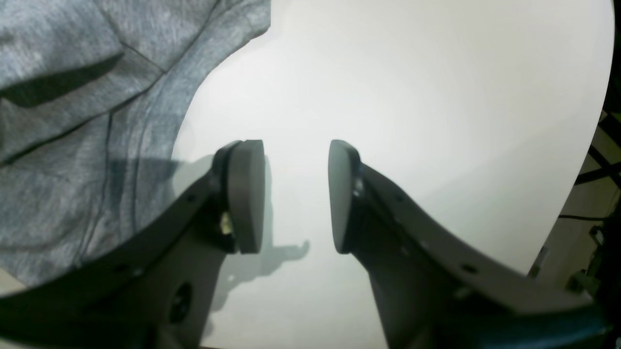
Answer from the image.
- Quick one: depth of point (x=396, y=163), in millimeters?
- 240 millimeters from the camera.
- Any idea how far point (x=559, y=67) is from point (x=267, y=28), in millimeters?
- About 328 millimeters.
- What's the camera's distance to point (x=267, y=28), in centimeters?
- Somewhere near 17.2 centimeters.
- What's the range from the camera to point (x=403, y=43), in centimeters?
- Its depth is about 21.2 centimeters.
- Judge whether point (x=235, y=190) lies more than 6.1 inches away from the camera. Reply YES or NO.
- NO.
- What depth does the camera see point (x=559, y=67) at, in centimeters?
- It's 29.1 centimeters away.
